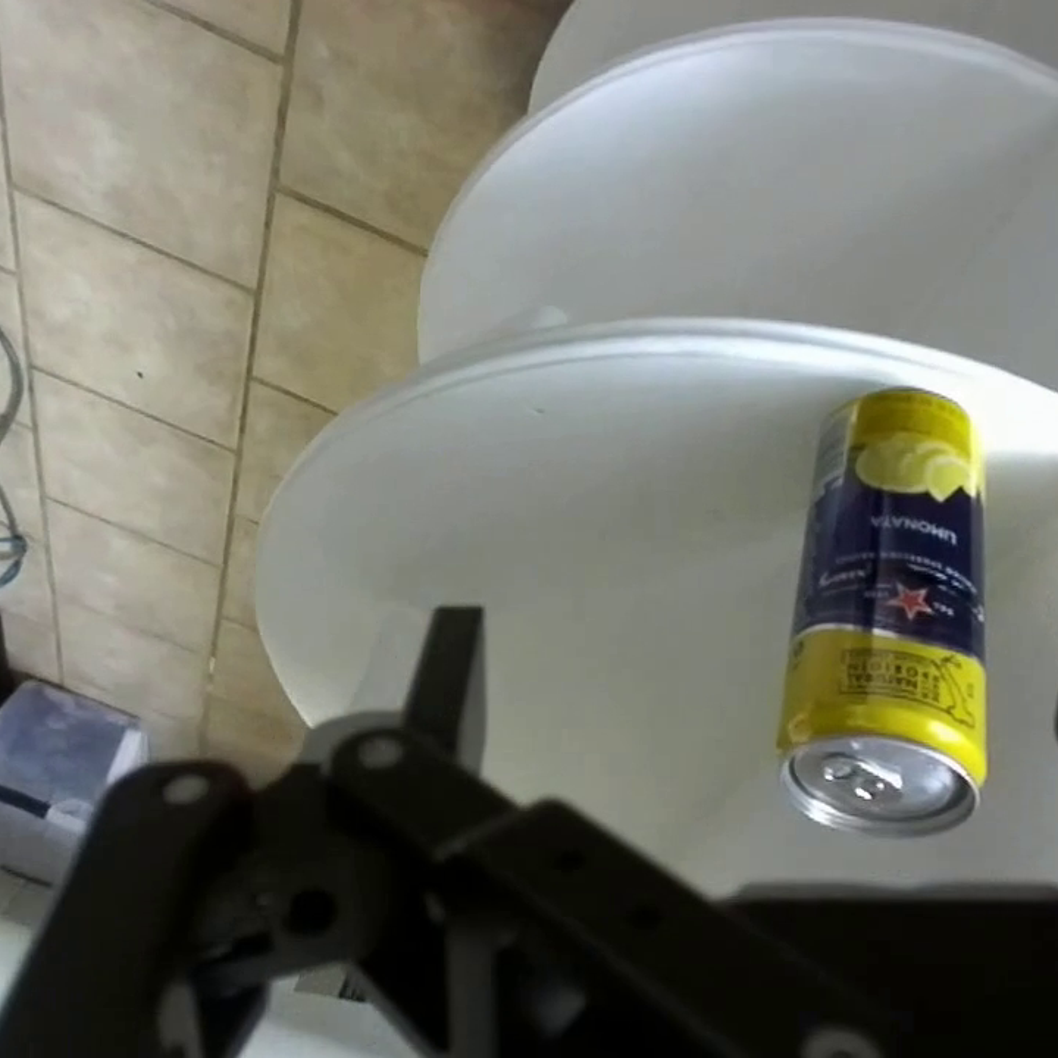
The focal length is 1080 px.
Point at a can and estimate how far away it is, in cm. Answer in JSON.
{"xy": [889, 603], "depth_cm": 31.0}
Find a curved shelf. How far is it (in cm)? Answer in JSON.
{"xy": [563, 542], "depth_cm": 48.7}
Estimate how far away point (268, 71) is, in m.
1.09
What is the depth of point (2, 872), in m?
2.51
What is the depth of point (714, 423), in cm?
41.3
